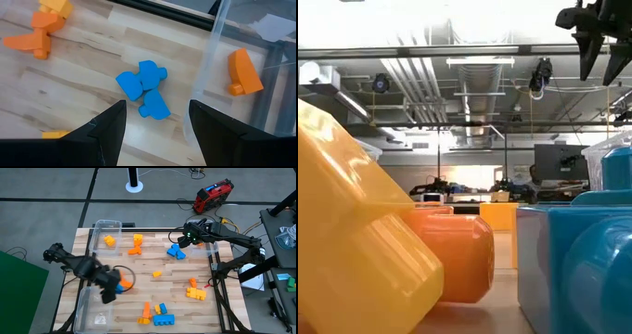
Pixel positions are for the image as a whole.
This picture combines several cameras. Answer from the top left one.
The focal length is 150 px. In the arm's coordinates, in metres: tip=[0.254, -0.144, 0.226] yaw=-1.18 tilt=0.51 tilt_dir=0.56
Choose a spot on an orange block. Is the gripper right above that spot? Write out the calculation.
Orange block: at (243, 71)
Where the gripper would land: (161, 105)
Offset right in the picture ≈ 0.172 m
Offset up in the picture ≈ 0.070 m
Picture right, in the arm's axes = (cos(yaw), sin(yaw)) = (cos(-1.18), sin(-1.18)) = (0.381, -0.925)
Picture up, in the arm's axes = (-sin(yaw), cos(yaw)) = (0.925, 0.381)
Move = offset right × picture right + offset up × picture up = 0.172 × (0.381, -0.925) + 0.070 × (0.925, 0.381) = (0.130, -0.132) m
Target = tip + move = (0.254, -0.144) + (0.130, -0.132) = (0.384, -0.276) m
Distance to move = √(0.130² + (-0.132)²) = 0.185 m
Lined up (within 0.02 m)? 0.185 ≥ 0.02, so no
